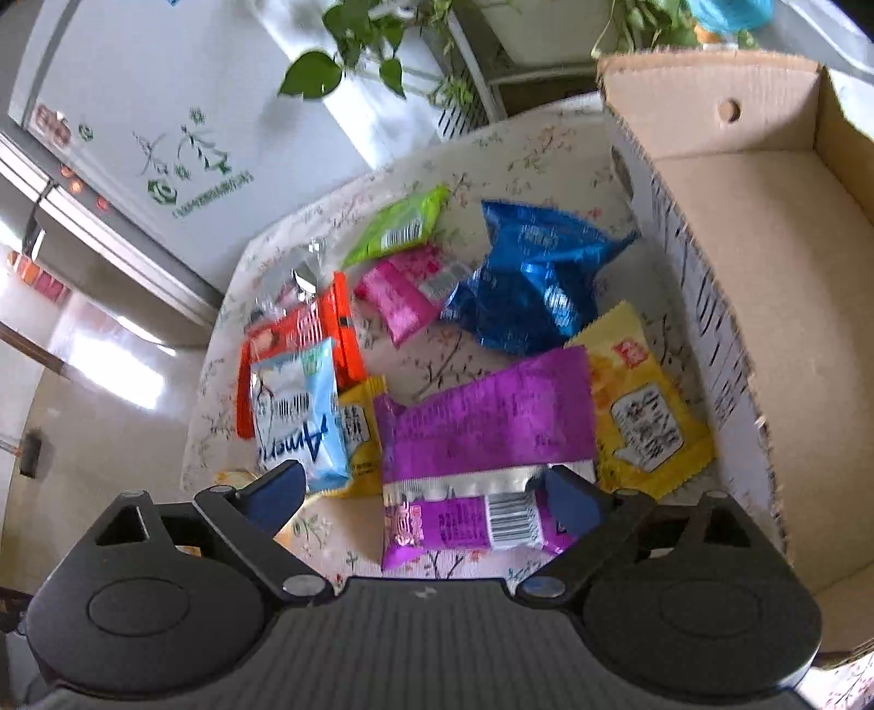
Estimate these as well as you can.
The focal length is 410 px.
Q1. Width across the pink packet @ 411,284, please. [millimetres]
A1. 60

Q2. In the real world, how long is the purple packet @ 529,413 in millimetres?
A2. 95

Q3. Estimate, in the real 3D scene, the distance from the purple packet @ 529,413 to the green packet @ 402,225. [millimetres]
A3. 175

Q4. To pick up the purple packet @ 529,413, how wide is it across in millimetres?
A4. 38

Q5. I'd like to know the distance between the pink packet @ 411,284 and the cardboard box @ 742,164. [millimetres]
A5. 257

